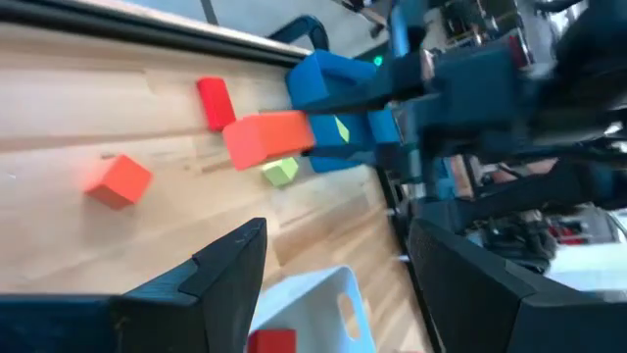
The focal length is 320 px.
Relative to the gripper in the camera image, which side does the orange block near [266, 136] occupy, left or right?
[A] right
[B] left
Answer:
[B] left
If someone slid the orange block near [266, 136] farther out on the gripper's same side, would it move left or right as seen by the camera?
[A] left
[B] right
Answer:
[A] left
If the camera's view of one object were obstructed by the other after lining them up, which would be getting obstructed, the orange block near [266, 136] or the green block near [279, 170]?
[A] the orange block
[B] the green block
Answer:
[B] the green block
